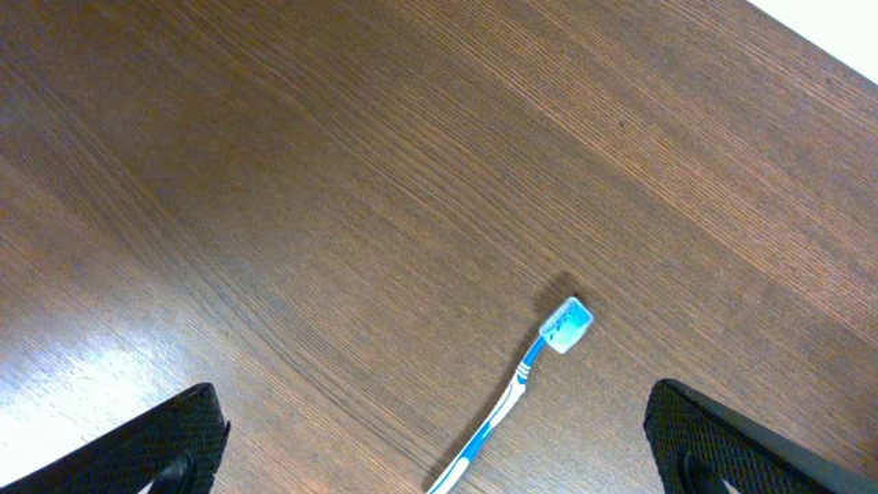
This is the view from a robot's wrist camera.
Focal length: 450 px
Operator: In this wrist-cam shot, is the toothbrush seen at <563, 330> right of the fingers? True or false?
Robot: True.
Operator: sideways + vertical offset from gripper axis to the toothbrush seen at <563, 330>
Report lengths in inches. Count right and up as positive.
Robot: (3.4, -4.7)
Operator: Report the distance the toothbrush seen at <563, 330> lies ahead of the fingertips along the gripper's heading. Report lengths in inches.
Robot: 7.4
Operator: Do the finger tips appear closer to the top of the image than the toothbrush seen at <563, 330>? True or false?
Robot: False.
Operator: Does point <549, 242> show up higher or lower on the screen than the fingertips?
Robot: Higher.
